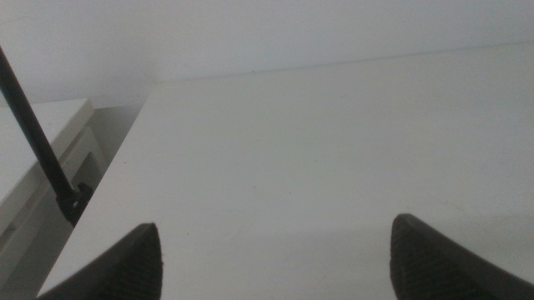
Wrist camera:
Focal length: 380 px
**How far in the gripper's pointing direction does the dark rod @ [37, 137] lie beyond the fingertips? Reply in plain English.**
31.9 cm forward.

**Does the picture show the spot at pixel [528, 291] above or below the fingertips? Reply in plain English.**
The spot at pixel [528, 291] appears below the fingertips in the picture.

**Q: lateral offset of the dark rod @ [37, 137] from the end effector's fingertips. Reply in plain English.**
Approximately 27.0 cm left.

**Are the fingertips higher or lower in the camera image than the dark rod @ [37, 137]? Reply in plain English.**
In the camera image, the fingertips appear lower than the dark rod @ [37, 137].

